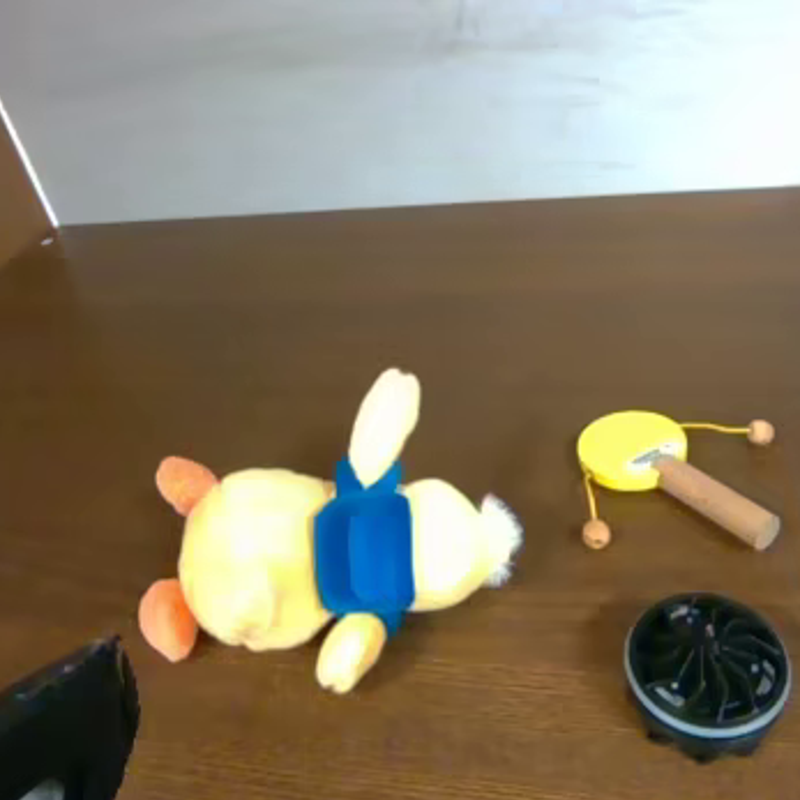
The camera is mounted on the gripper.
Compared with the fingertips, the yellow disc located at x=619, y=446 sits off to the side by 5.8 centimeters to the right.
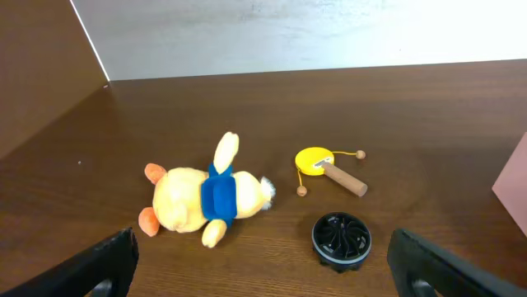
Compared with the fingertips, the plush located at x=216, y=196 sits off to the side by 4.6 centimeters to the left.
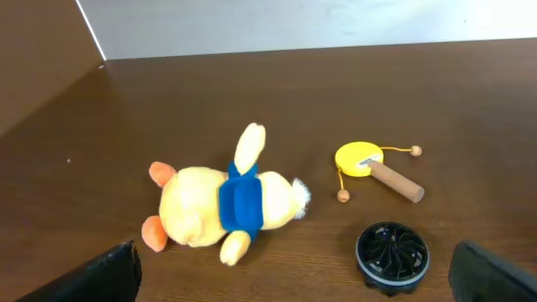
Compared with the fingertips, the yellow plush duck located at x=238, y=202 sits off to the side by 4.6 centimeters to the left.
